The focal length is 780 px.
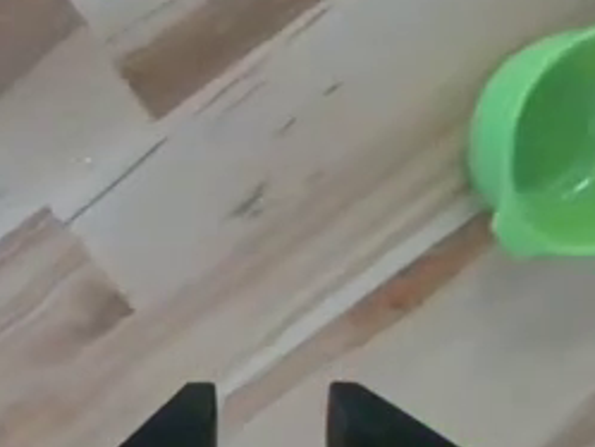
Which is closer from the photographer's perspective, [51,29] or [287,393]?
[51,29]

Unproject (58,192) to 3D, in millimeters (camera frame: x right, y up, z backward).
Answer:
(-70, 9, -222)

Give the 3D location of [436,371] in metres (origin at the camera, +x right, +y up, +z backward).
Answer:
(0.049, -0.054, -0.281)

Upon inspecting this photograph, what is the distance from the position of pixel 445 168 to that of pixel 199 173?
0.268ft

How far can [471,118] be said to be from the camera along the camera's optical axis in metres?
0.257

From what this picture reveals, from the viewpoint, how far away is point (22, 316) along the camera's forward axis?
22.8 centimetres

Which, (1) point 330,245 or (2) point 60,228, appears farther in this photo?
(1) point 330,245

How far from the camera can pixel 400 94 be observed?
249 mm

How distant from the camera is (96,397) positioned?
0.795 ft

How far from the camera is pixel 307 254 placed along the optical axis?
0.253 metres

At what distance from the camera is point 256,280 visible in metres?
0.250

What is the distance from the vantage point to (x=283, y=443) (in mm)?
269

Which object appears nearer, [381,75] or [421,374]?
[381,75]

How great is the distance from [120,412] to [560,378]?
0.543 feet

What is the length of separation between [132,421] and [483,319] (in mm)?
128

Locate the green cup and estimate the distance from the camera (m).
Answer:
(589, 135), 0.265 m

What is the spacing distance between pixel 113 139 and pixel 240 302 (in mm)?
66

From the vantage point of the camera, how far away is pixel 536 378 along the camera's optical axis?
0.296 metres
